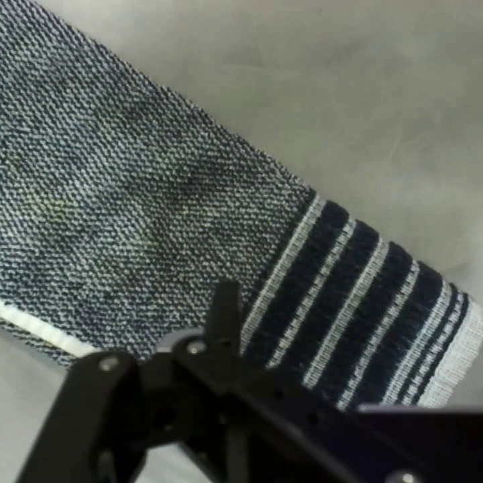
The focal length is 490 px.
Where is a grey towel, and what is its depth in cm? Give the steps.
Location: (59, 190)
Opposite edges: (55, 358), (204, 113)
Size in pixels = √((204 − 55)² + (358 − 113)²) = 287 px
Physical size ≈ 13.8 cm
Distance from the camera = focal length × physical size ÷ size in pixels = 490 × 13.8 ÷ 287 = 23.6 cm
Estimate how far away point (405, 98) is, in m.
0.279
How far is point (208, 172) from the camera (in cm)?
24.6
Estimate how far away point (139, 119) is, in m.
0.247
